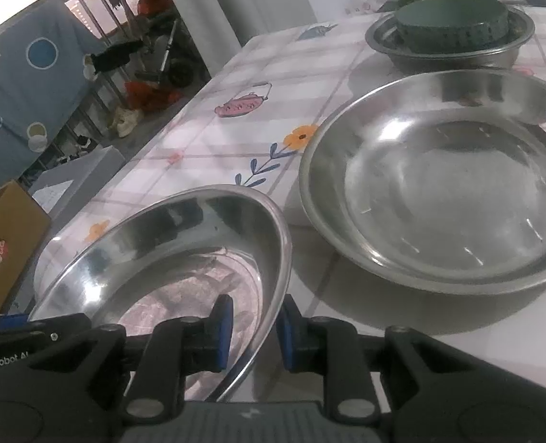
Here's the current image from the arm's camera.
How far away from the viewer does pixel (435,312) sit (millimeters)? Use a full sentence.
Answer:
In this image, the depth of pixel (435,312) is roughly 160 mm.
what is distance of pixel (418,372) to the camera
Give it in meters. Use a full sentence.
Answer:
Pixel (418,372) sits 0.067 m from the camera.
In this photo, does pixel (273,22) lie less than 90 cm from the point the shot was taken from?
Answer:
Nope.
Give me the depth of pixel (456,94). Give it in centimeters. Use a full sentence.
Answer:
Along the camera's viewing axis, pixel (456,94) is 23.3 cm out.
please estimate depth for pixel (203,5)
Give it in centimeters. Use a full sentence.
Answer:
Pixel (203,5) appears at a camera distance of 142.6 cm.
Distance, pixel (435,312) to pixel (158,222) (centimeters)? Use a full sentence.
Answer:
A string stretched from pixel (435,312) to pixel (158,222) would measure 17.0 cm.
